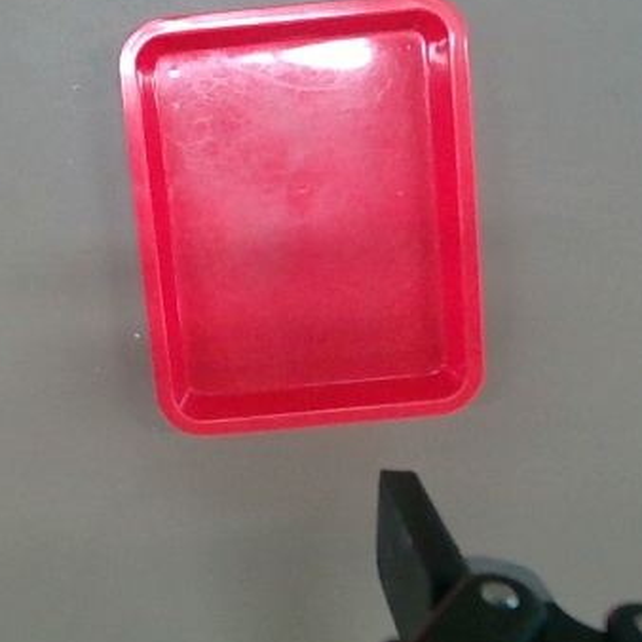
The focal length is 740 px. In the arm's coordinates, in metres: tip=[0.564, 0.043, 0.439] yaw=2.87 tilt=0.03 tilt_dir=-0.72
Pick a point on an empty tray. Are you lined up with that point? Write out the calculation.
Empty tray: pixel (147, 236)
Spot straight below the gripper: (215, 236)
Error right in the image ≈ -0.052 m
Error up in the image ≈ 0.004 m
Image right, in the arm's axes = (cos(yaw), sin(yaw)) = (cos(2.87), sin(2.87)) = (-0.963, 0.268)
Image up, in the arm's axes = (-sin(yaw), cos(yaw)) = (-0.268, -0.963)
Move = error right × image right + error up × image up = -0.052 × (-0.963, 0.268) + 0.004 × (-0.268, -0.963) = (0.049, -0.018) m
Target = tip + move = (0.564, 0.043) + (0.049, -0.018) = (0.613, 0.025) m
Length of the move = √(0.049² + (-0.018)²) = 0.052 m
Lined up (within 0.02 m)? 0.052 ≥ 0.02, so no
